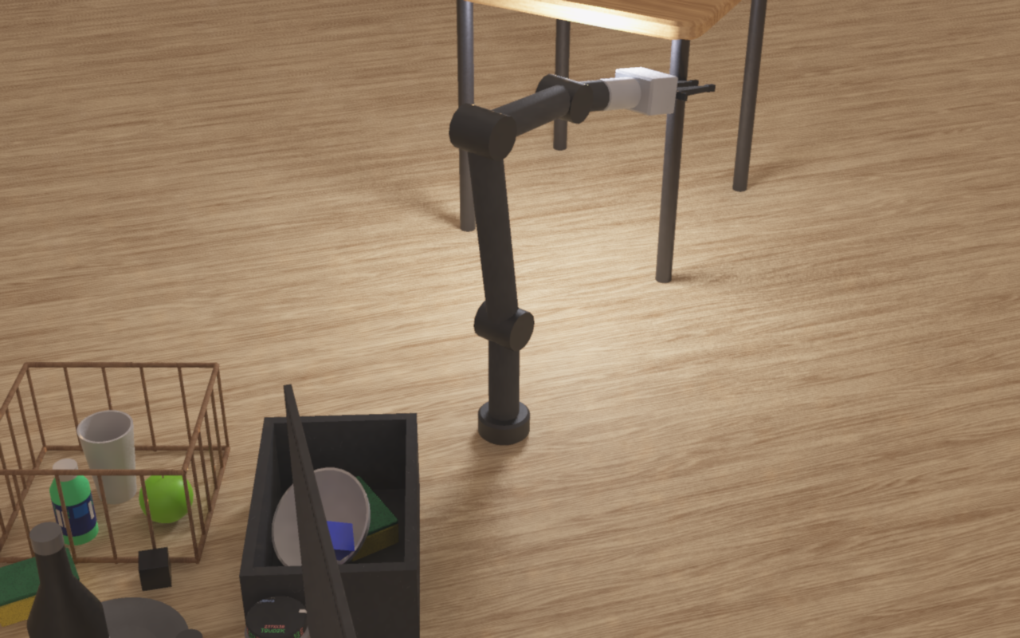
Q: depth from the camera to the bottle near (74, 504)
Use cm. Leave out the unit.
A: 174
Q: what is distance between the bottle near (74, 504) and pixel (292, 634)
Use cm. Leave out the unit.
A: 40
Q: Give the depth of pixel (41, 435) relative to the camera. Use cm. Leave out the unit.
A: 193
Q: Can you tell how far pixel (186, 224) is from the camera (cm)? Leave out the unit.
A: 250
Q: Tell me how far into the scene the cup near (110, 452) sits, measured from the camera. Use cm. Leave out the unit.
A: 179
